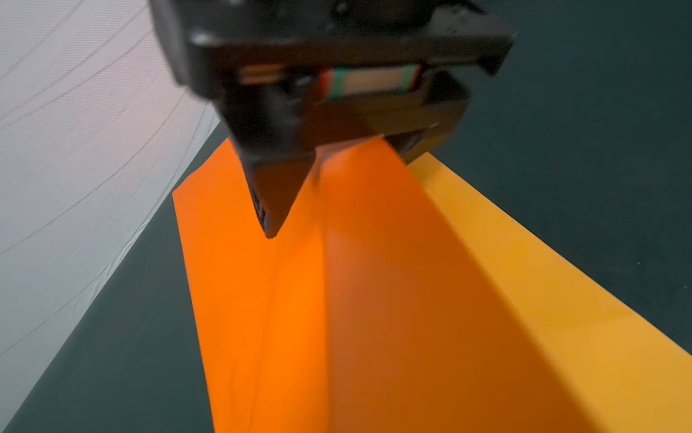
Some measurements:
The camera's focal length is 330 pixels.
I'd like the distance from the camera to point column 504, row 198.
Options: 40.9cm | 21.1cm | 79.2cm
21.1cm
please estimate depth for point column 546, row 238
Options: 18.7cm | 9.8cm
18.7cm
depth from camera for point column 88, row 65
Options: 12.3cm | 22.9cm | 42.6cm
42.6cm
